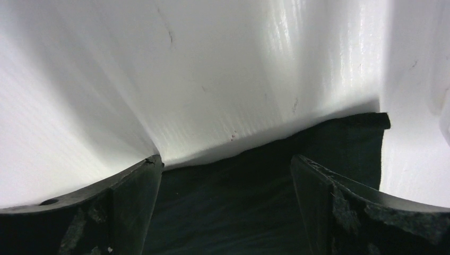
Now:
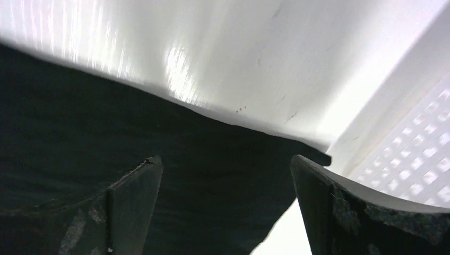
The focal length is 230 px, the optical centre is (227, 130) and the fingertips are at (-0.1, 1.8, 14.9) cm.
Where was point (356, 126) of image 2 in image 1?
[399, 54]
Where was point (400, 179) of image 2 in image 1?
out of view
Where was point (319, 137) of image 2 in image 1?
[354, 98]
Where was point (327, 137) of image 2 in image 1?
[365, 90]
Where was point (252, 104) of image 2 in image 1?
[239, 123]
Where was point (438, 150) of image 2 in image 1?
out of view
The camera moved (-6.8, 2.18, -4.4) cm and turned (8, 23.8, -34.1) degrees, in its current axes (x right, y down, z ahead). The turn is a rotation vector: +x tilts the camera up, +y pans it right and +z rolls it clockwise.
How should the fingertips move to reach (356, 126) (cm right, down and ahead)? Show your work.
Same point in image 1: (399, 54)
Lens distortion: small
Without the rotation = (399, 54) rotated by (-8, -23.8, 34.1) degrees = (285, 160)
Disparity in x = 285 − 356 = -71 px
Pixels from centre = 285 − 227 = 58 px
Depth = (focal length × move right − pixels from centre × move ahead) / disparity = (230 × (-6.8) − 58 × (-4.4)) / (-71) = (-1564 − (-255.2)) / (-71) = -1308.8 / (-71) = 18.4 cm
Right of the camera = (x − centre x) × depth / focal length = (356 − 227) × 18.4 / 230 = 10.3 cm
Down from the camera = (y − centre y) × depth / focal length = (126 − 130) × 18.4 / 230 = -0.3 cm
From the fingertips = (right, down, depth) − fingertips = (10.3, -0.3, 18.4) − (-0.1, 1.8, 14.9) = (10.4, -2.1, 3.5) cm
Would closing now pinch that exact spot? no
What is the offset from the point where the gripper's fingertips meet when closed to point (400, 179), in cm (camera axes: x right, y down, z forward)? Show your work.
Same point in image 1: out of view, so can't triangulate
Depth by eye ≈ 15.6 cm
Right of the camera ≈ 11.9 cm
Down from the camera ≈ 3.4 cm
From the fingertips = (right, down, depth) − fingertips = (11.9, 3.4, 15.6) − (-0.1, 1.8, 14.9) = (12.0, 1.6, 0.7) cm
Would closing now pinch that exact spot? no
